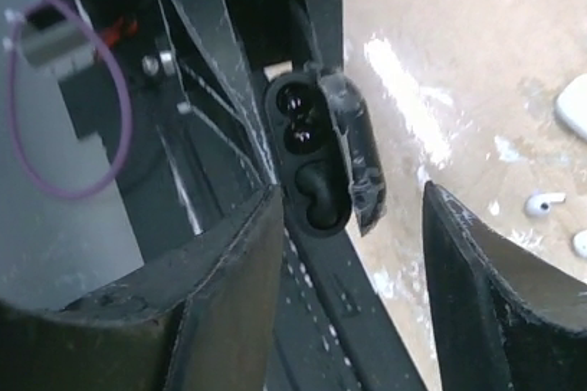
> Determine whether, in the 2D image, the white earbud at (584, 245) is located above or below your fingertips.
below
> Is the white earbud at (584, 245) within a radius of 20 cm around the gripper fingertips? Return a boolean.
false
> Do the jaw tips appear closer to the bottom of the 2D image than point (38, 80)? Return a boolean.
true
